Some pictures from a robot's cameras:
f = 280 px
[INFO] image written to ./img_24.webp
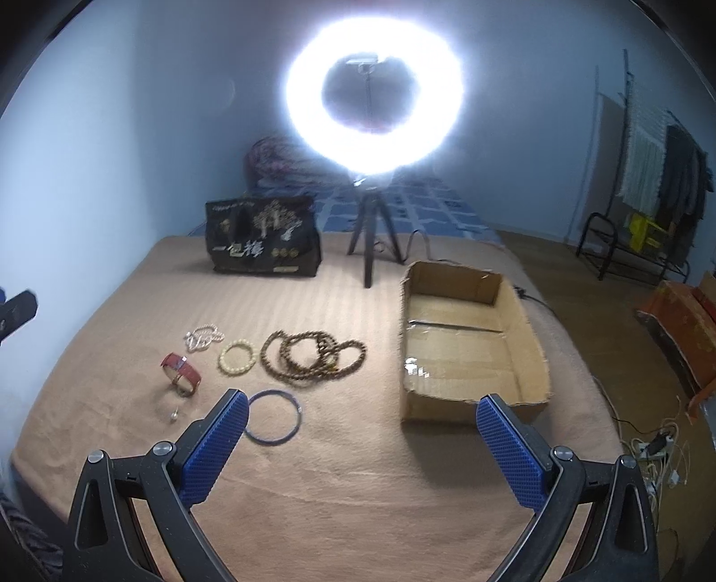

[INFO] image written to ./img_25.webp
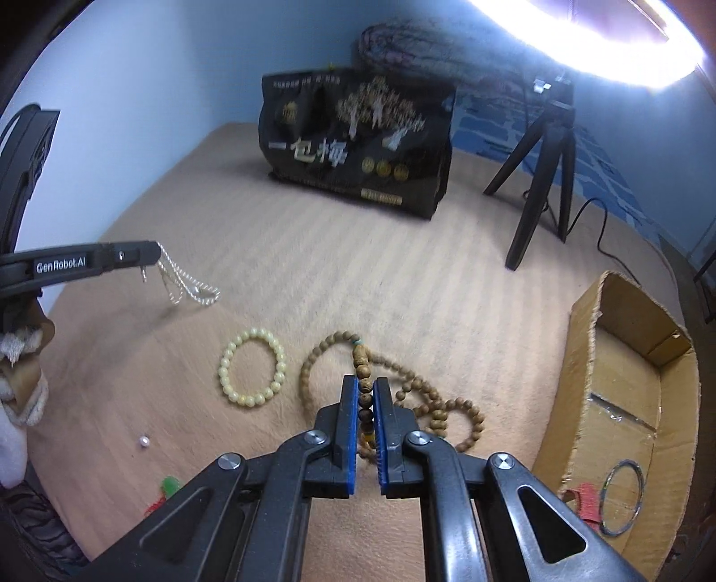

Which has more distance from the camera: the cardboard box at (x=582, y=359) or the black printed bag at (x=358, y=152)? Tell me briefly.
The black printed bag, it's more distant.
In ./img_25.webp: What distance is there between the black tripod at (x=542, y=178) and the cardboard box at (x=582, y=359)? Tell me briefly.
Estimated: 6.5 in.
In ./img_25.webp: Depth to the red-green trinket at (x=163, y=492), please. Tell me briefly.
Maybe 5.5 in.
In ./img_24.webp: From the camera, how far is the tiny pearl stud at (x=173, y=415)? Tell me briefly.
Roughly 10.3 in.
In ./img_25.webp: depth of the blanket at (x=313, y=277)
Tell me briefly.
Roughly 9.5 in from the viewpoint.
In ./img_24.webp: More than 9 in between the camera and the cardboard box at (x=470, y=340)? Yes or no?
Yes.
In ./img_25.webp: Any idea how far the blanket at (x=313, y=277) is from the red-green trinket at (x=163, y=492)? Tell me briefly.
They're about 9.1 in apart.
